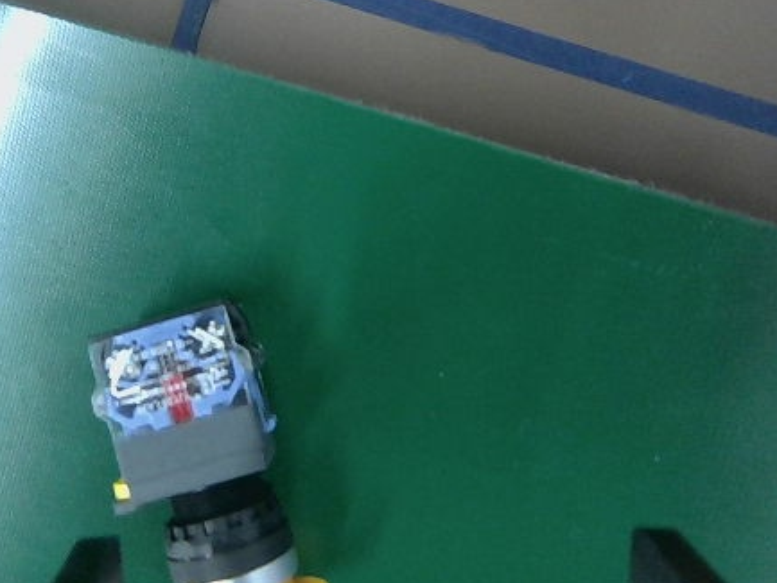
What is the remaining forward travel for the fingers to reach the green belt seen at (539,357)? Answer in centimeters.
5.6
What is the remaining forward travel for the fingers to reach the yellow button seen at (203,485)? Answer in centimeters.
3.3
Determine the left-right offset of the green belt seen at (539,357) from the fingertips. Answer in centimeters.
right by 4.6
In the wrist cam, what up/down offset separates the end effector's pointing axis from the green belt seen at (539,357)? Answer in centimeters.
up by 2.5
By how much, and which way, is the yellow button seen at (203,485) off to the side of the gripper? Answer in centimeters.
left by 3.7
